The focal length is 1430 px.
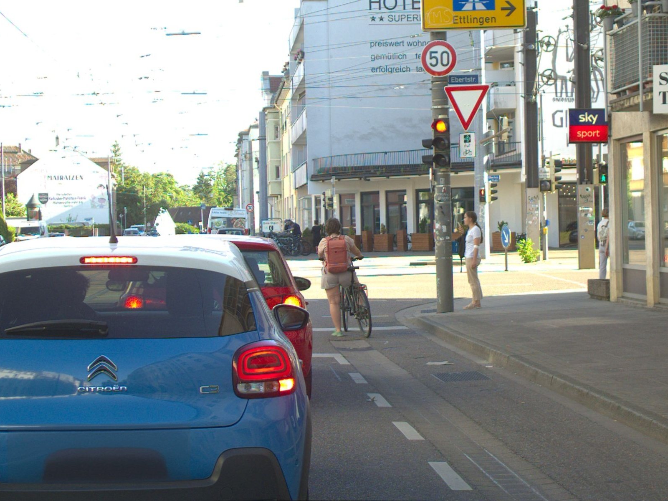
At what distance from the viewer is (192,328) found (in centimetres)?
581

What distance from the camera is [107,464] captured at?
217 inches

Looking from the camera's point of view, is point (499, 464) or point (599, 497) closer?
point (599, 497)

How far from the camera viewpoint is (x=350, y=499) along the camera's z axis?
26.6ft

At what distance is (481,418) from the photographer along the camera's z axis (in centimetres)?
1159

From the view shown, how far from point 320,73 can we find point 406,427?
209ft

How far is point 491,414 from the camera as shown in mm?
11838

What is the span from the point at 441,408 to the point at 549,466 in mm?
3255

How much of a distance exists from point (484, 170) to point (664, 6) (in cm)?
4574

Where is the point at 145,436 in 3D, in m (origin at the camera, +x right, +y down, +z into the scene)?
(-0.73, 0.72, 5.56)

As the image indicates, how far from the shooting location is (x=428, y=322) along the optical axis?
2196 cm

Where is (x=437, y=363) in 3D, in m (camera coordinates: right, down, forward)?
(1.18, 1.27, 16.25)

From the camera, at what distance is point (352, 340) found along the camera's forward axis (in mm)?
19848

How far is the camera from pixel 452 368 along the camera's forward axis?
1560cm

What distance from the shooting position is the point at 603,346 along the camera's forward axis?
15.9m

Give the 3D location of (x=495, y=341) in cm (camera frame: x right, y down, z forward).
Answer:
(195, 109, 1729)

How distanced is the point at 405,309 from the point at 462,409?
13.5 m

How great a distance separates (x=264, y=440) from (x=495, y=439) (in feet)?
16.8

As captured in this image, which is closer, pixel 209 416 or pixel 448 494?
pixel 209 416

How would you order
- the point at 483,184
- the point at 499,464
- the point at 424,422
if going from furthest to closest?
1. the point at 483,184
2. the point at 424,422
3. the point at 499,464

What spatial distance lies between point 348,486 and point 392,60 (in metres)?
66.4

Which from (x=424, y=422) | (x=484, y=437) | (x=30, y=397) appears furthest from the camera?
(x=424, y=422)

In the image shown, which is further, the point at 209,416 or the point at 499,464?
the point at 499,464
